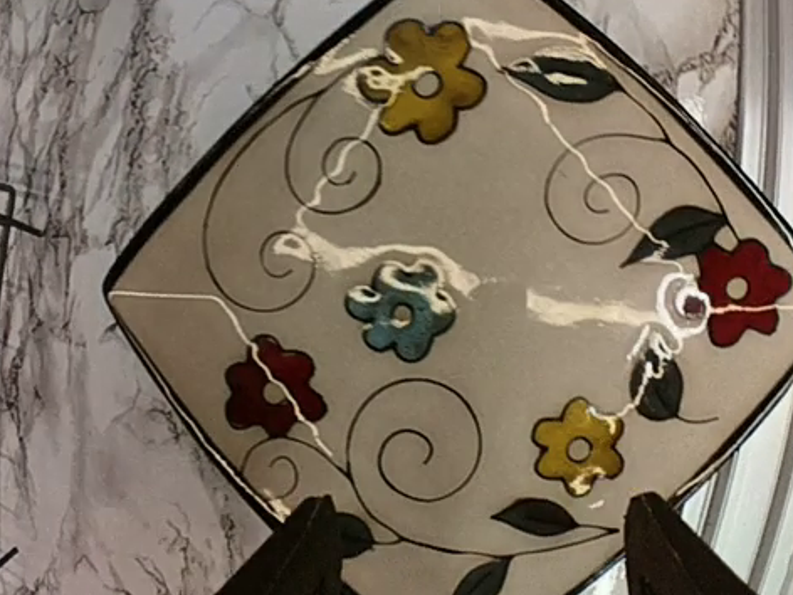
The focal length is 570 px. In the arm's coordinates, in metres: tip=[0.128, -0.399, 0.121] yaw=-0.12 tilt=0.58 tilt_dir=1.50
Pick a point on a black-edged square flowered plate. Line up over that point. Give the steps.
Black-edged square flowered plate: at (462, 293)
Where the gripper would land: (492, 428)
Offset right in the picture ~ -0.010 m
Offset up in the picture ~ 0.049 m
Picture right, in the arm's axes = (cos(yaw), sin(yaw)) = (cos(-0.12), sin(-0.12)) = (0.993, -0.120)
Picture up, in the arm's axes = (-sin(yaw), cos(yaw)) = (0.120, 0.993)
Move = offset right * picture right + offset up * picture up = -0.010 * (0.993, -0.120) + 0.049 * (0.120, 0.993) = (-0.004, 0.050) m
Target = tip + move = (0.128, -0.399) + (-0.004, 0.050) = (0.124, -0.349) m
Distance to move = sqrt((-0.004)**2 + 0.050**2) = 0.050 m
Lined up before moving (within 0.02 m)? 0.050 >= 0.02, so no
